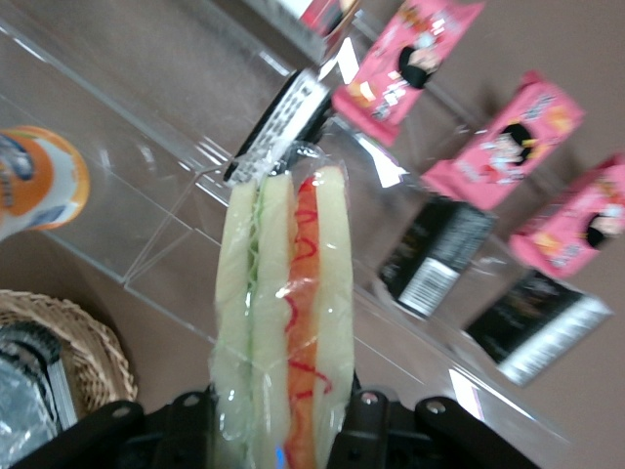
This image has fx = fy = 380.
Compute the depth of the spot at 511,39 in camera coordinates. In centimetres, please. 33.3
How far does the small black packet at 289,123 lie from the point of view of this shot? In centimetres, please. 20.2
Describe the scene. A black gripper holds a clear-wrapped sandwich with pale bread and a red-orange filling. Behind it are clear plastic holders with pink and black packets. A wicker basket and an orange and white container are on the left.
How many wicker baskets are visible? There is one wicker basket visible.
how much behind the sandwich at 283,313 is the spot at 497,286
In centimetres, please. 26.5
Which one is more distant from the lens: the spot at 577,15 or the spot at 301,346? spot at 577,15
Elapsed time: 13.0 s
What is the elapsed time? The elapsed time is 13.0 s.
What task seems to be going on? A gripper seems to be picking up or placing a wrapped food item near a clear display holder.
